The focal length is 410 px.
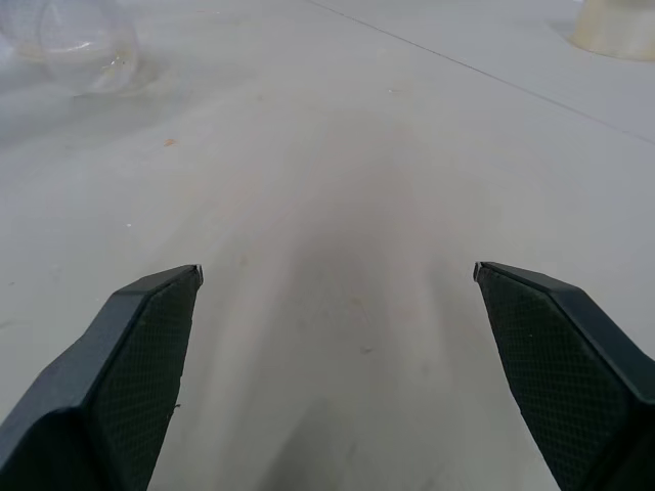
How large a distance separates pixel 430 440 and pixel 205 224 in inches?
4.76

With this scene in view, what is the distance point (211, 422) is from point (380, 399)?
0.048 meters

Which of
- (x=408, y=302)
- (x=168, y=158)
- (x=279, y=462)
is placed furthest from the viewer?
(x=168, y=158)

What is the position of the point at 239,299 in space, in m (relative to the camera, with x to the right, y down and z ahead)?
(-0.029, 0.019, 0.144)

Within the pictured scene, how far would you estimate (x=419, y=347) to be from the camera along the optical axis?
0.424ft

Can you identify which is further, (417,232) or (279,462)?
(417,232)

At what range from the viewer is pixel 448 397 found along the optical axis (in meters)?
0.115

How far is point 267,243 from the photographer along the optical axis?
0.542 ft

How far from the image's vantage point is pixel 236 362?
0.412 feet

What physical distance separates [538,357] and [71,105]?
0.300 meters

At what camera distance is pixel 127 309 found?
70 millimetres

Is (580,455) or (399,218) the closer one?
(580,455)

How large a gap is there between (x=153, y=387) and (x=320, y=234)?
10.6 centimetres

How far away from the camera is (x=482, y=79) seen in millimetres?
317

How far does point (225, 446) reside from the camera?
106 mm

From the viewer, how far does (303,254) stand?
0.526 ft

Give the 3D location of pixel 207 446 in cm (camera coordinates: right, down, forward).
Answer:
(-3.0, 5.3, 10.6)

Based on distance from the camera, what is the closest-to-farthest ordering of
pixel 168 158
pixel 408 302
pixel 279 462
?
pixel 279 462
pixel 408 302
pixel 168 158

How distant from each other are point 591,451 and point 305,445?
68mm

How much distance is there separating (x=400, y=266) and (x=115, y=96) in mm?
235

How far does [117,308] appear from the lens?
2.76 inches

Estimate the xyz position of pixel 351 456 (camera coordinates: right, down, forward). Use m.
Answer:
(0.008, 0.055, 0.105)
